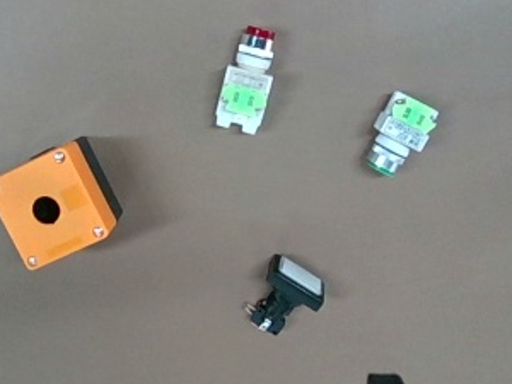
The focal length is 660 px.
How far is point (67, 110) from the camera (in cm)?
55.4
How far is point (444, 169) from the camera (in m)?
0.549
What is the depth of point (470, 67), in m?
0.534
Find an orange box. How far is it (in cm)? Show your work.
Position in the image: (58, 207)
Edges: (7, 229), (106, 179)
Size in pixels = sqrt((106 - 7)^2 + (229 - 179)^2) = 111 px
True size ≈ 8.6 cm
Distance from the camera = focal length * true size / size in pixels = 660 * 8.6 / 111 = 51.1 cm
